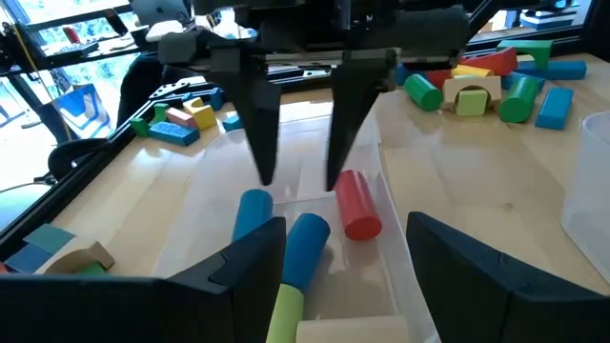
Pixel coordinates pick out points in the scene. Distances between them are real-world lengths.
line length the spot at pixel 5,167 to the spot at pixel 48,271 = 3.404 meters
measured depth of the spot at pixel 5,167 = 2.647 meters
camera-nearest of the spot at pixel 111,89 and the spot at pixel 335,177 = the spot at pixel 335,177
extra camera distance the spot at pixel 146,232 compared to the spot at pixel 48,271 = 0.063 meters
